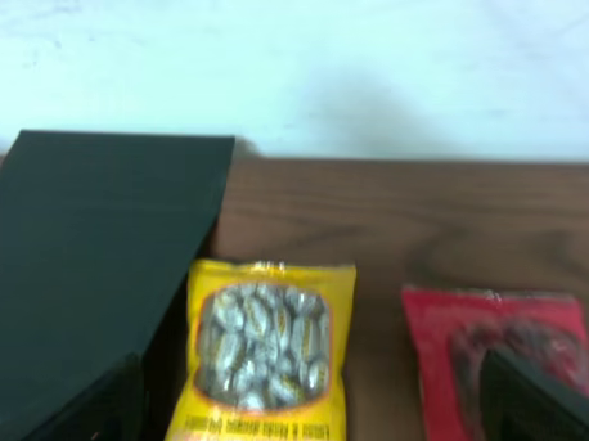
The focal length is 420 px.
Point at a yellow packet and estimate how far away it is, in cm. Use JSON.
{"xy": [261, 404], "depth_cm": 22.5}
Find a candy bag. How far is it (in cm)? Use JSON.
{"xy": [461, 322], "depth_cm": 24.4}
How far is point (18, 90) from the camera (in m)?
0.346
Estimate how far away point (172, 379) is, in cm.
26.1
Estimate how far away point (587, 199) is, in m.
0.317
